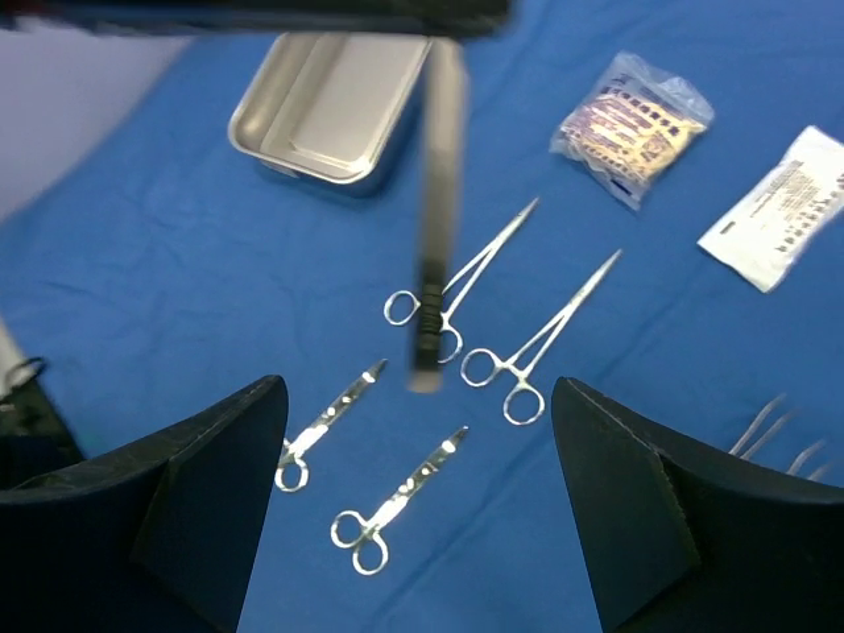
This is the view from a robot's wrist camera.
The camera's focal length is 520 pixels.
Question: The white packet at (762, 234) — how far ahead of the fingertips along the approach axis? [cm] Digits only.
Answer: 20.8

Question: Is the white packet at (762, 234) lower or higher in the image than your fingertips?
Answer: higher

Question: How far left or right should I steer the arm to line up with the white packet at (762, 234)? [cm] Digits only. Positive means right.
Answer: 25.6

